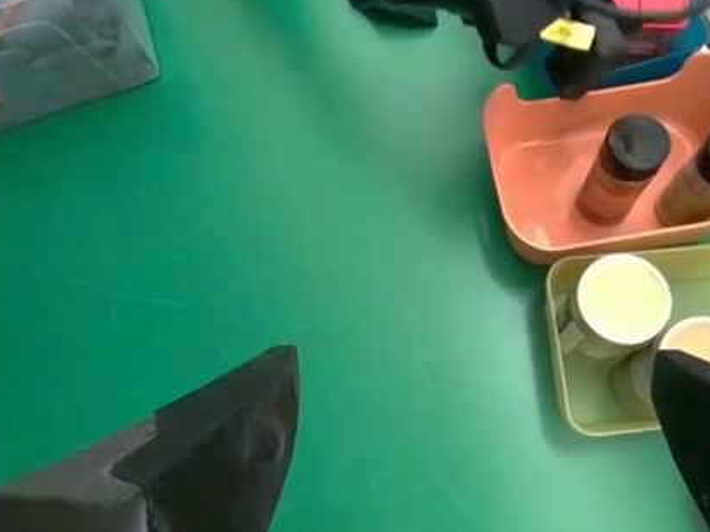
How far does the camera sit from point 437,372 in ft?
1.485

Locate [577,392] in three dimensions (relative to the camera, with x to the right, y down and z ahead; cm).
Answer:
(17.6, 10.0, 42.2)

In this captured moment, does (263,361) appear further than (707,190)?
No

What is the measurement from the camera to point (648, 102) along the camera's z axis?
0.454m

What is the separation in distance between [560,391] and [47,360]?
0.431 m

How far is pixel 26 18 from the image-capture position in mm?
496

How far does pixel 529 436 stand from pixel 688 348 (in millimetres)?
151

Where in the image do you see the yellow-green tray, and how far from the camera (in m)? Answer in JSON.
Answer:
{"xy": [591, 396], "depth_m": 0.418}

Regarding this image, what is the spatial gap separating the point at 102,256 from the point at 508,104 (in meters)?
0.383

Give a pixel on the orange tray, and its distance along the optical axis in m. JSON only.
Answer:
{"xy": [560, 220], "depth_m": 0.467}

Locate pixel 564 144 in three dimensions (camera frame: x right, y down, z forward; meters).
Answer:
(0.189, -0.110, 0.487)

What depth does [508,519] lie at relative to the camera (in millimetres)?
409

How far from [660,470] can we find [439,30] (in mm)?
449

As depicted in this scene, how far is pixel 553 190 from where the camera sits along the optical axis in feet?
1.566

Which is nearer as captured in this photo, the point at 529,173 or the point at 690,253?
the point at 690,253

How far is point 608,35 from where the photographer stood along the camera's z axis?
33.9 cm

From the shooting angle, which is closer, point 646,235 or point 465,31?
point 646,235

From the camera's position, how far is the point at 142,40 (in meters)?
0.562

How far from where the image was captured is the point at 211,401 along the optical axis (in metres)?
0.081
